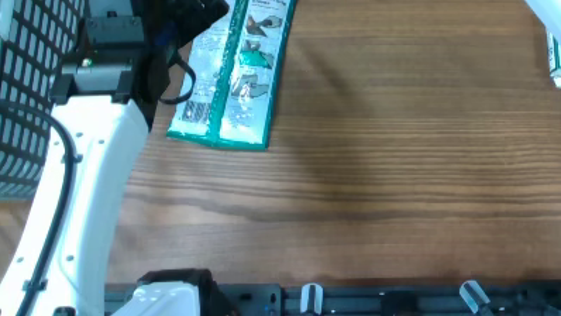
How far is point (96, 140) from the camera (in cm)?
49.2
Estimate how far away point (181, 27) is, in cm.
70.0
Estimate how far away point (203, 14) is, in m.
0.706
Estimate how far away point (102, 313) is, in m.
0.446
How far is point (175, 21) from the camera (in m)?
0.686
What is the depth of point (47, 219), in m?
0.449
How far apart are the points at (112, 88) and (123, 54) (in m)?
0.037
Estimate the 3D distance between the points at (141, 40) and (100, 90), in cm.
7.7
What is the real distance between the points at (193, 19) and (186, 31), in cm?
1.7
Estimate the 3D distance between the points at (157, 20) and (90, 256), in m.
0.271
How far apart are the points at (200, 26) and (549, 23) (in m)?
0.371
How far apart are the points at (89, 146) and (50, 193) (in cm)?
4.4
